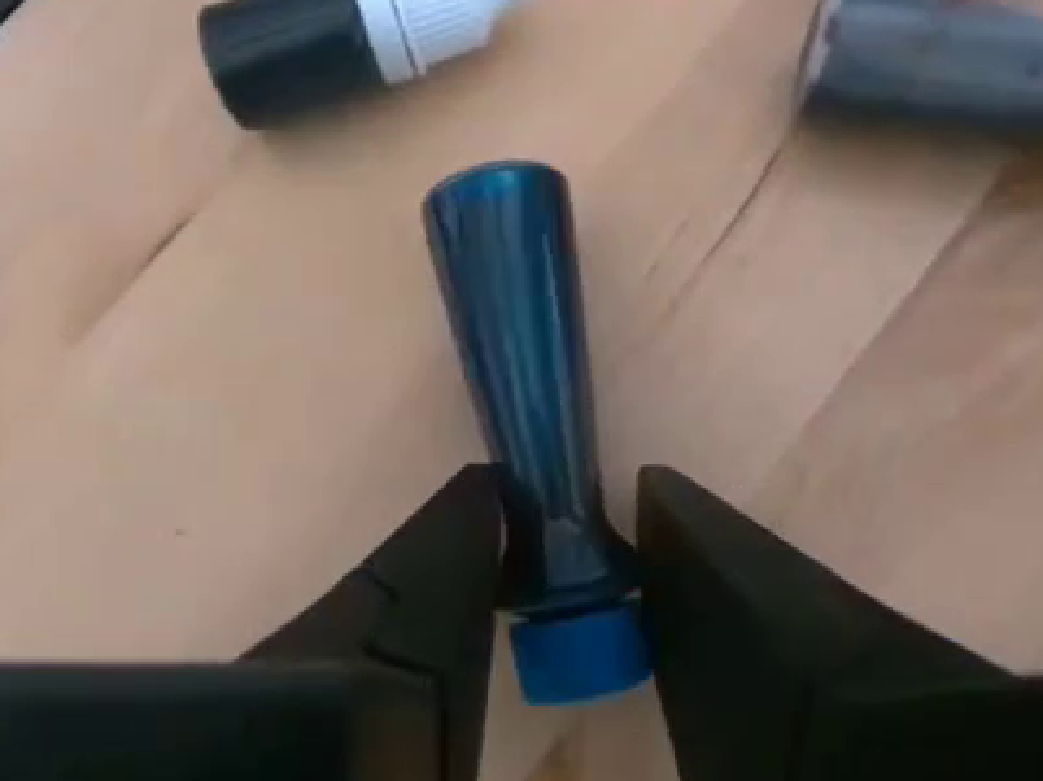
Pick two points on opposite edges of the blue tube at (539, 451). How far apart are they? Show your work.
Real size ~ 6.4 cm
Edge pixels: (489, 165), (583, 699)
Size in pixels = sqrt((583 - 489)**2 + (699 - 165)**2) = 542 px
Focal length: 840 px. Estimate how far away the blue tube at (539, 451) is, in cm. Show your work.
Depth = focal length * real size / size in pixels = 840 * 6.4 / 542 = 9.9 cm
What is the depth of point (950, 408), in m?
0.113
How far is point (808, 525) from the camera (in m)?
0.112
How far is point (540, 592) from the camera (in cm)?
9.6
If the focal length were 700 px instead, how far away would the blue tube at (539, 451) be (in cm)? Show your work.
Depth = focal length * real size / size in pixels = 700 * 6.4 / 542 = 8.3 cm
